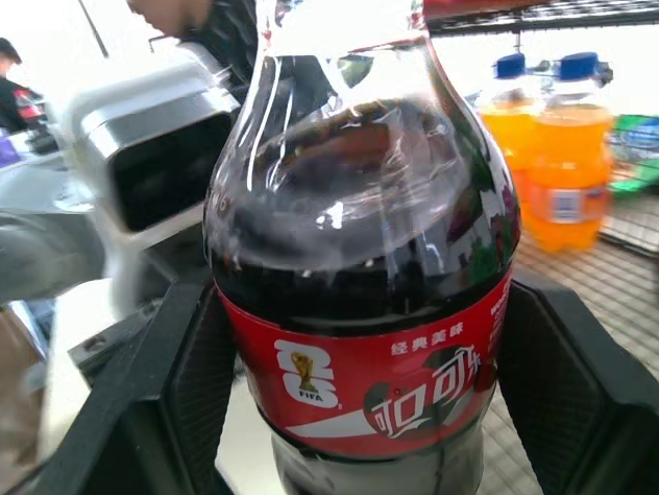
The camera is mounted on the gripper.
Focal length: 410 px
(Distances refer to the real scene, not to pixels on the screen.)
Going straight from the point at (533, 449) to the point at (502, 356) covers 17 mm.
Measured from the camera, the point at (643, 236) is 350 mm away.
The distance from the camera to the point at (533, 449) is 70 mm.
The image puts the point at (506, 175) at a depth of 69 mm.
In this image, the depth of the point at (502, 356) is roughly 80 mm.
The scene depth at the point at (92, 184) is 112 mm.
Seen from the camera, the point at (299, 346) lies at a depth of 62 mm.
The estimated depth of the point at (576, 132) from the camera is 312 mm.
